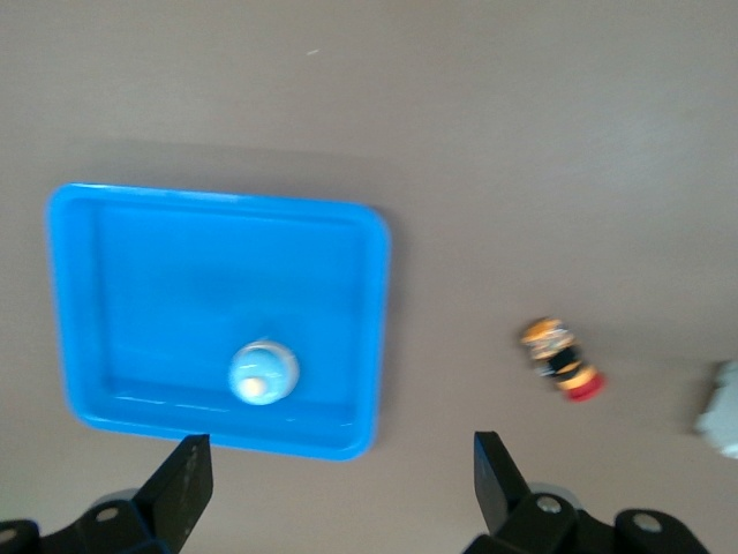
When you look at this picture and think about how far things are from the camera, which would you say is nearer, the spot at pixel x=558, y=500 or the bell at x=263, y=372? The spot at pixel x=558, y=500
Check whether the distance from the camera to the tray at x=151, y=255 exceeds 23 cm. Yes
